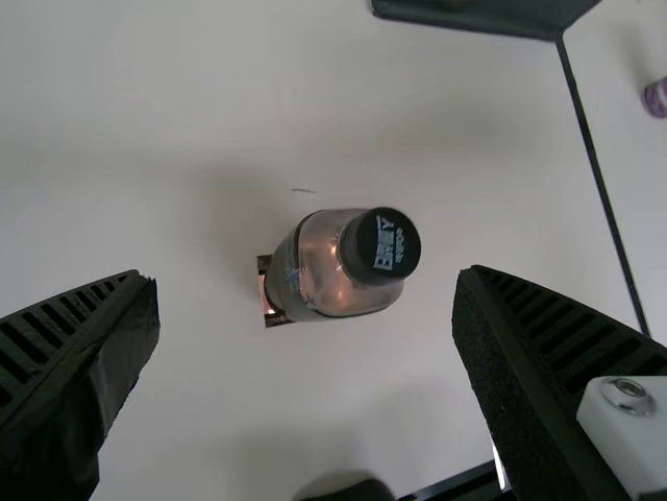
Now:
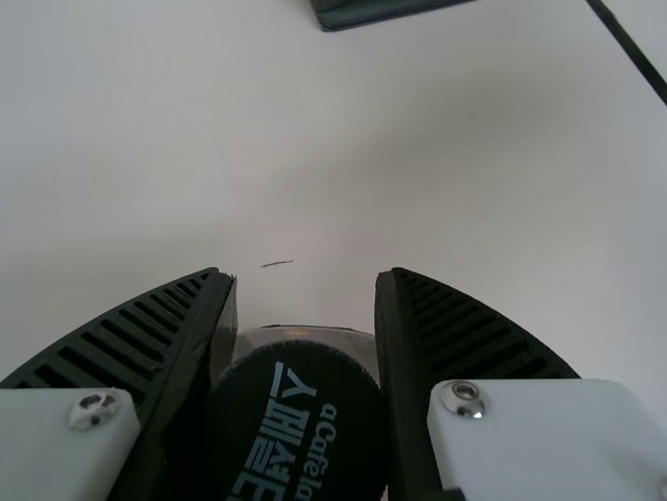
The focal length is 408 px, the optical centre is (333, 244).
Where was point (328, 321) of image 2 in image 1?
hidden
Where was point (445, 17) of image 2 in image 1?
[465, 40]
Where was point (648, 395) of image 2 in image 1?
hidden
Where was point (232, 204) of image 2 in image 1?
[278, 133]
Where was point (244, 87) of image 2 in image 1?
[303, 40]
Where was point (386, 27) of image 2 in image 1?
[421, 31]
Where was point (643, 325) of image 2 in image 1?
hidden
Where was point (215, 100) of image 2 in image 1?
[278, 43]
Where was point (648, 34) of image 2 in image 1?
[592, 107]
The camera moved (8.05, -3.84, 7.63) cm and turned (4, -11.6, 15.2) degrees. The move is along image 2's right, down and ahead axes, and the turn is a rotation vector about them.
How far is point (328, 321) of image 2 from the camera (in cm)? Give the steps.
Same point in image 1: hidden, so can't triangulate
Depth ≈ 28.7 cm
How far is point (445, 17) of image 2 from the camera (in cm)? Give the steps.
Same point in image 1: (465, 40)
Lens distortion: small
Corrected for the turn = (465, 40) rotated by (-4, 11.6, -15.2) degrees = (497, 21)
Parallax in x = 497 - 445 = 52 px
Pixels from centre = 497 - 333 = 164 px
Depth = (focal length × move right - pixels from centre × move ahead) / parallax = (408 × 8.05 - 164 × 7.63) / 52 = (3284.4 - 1251.32) / 52 = 2033.08 / 52 = 39.1 cm
